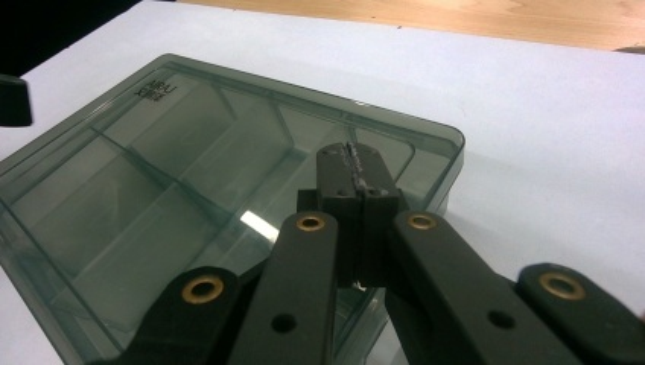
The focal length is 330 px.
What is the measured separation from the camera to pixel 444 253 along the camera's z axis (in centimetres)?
6.6

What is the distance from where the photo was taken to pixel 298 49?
27.5cm

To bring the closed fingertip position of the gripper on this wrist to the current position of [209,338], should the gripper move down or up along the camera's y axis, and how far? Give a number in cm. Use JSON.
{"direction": "down", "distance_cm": 1.7}

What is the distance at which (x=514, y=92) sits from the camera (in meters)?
0.188

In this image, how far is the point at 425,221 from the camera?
79 mm

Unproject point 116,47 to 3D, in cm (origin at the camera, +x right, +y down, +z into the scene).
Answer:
(-23.7, -15.5, 37.9)

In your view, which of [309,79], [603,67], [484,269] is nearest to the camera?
[484,269]

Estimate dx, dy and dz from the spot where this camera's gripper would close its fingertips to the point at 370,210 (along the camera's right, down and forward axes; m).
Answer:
(0.004, 0.001, -0.027)

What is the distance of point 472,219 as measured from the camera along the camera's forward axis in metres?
0.148

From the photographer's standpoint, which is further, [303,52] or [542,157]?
[303,52]

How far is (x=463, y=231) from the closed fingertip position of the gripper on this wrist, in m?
0.065

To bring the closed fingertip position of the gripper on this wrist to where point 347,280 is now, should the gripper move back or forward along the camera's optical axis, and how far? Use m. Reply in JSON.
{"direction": "back", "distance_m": 0.025}

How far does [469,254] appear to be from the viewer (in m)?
0.067

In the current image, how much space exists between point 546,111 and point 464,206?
2.98 inches

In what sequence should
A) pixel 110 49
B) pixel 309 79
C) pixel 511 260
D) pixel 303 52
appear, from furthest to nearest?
1. pixel 110 49
2. pixel 303 52
3. pixel 309 79
4. pixel 511 260

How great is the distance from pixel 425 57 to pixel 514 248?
0.480 feet

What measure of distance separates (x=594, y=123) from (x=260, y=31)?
27.0cm

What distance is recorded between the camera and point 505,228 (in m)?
0.142

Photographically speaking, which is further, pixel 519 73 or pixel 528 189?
pixel 519 73

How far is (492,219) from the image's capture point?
14.6 centimetres

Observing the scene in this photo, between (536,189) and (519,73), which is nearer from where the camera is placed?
(536,189)

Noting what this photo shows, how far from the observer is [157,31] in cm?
37.8

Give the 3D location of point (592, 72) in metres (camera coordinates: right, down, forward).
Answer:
(0.151, -0.061, 0.183)

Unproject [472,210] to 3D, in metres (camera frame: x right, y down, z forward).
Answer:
(0.069, 0.013, 0.151)

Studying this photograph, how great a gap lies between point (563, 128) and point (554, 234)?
63 millimetres

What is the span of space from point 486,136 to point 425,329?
0.141m

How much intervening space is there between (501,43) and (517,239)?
0.145 metres
